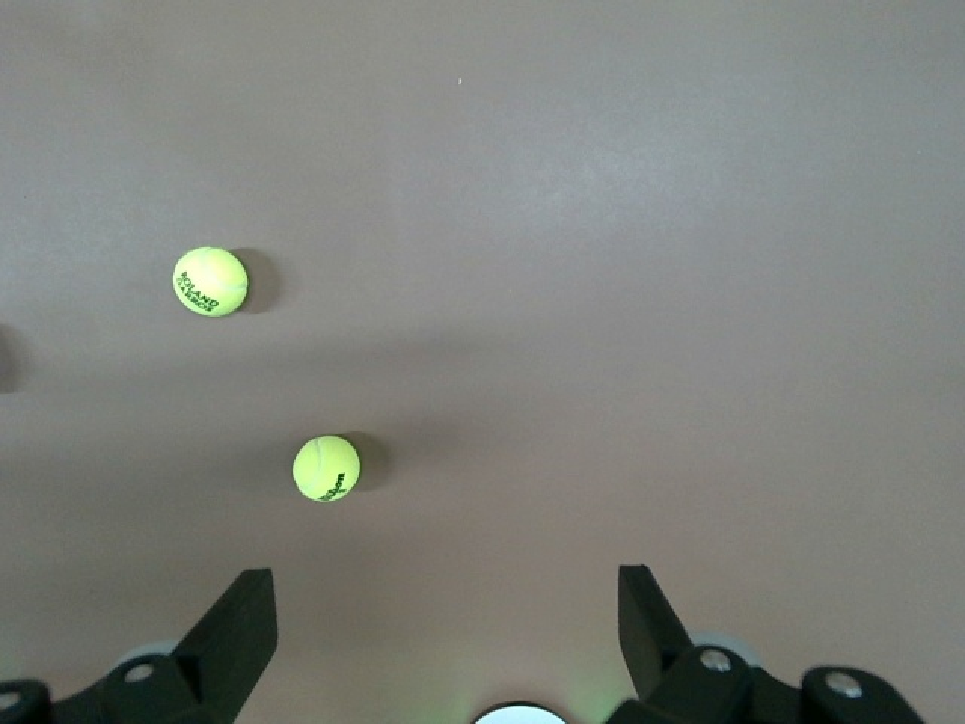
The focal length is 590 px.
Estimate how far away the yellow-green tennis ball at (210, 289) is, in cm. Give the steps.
Physical span ~ 6.6 cm
Edges: (210, 248), (210, 315)
Span in pixels = 315 - 248 = 67 px
Depth = focal length * physical span / span in pixels = 590 * 6.6 / 67 = 58.1 cm
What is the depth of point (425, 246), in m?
0.599
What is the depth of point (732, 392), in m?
0.620
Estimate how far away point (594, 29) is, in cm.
55.4
